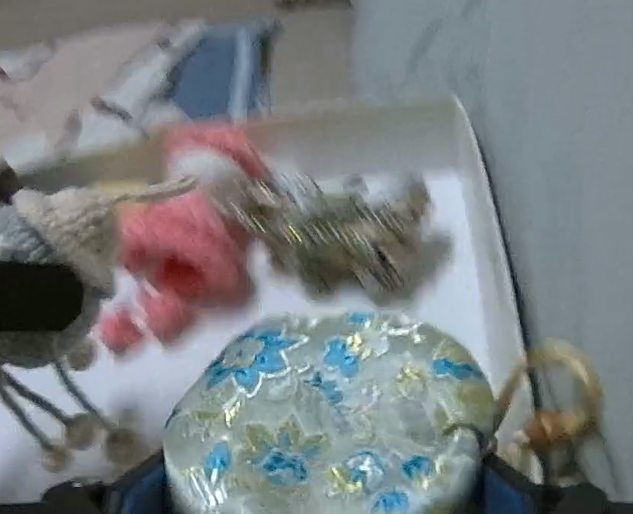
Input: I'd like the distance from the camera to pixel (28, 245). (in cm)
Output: approximately 14.1 centimetres
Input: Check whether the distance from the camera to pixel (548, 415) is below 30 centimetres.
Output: yes
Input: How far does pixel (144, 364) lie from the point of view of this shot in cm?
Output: approximately 25.5 centimetres
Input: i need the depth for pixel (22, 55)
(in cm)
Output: approximately 64.4 centimetres
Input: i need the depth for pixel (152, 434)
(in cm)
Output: approximately 22.6 centimetres
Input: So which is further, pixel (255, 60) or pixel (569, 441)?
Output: pixel (255, 60)
